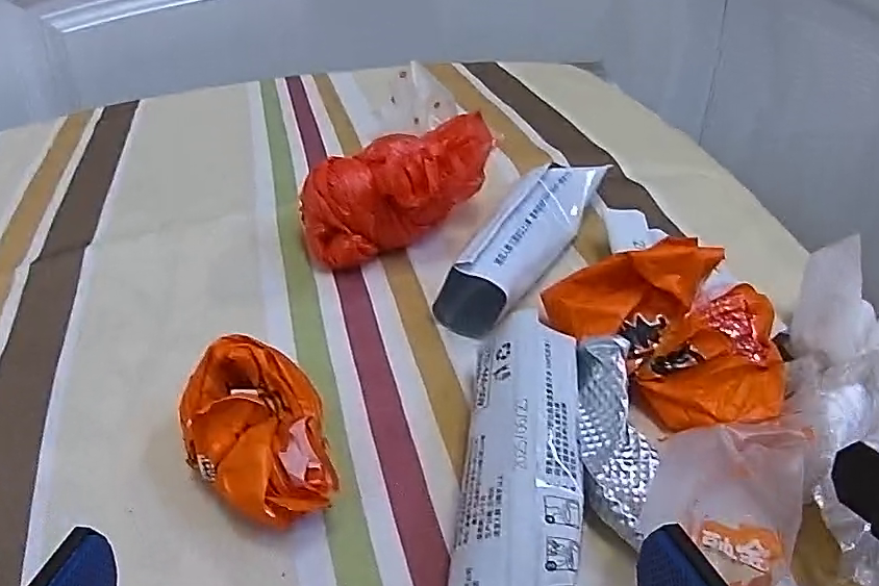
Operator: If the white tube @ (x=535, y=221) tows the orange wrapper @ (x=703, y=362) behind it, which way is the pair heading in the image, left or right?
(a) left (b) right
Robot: a
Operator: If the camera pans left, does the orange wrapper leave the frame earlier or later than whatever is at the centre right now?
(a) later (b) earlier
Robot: b
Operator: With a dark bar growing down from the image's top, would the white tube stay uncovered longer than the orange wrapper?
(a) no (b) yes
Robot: a
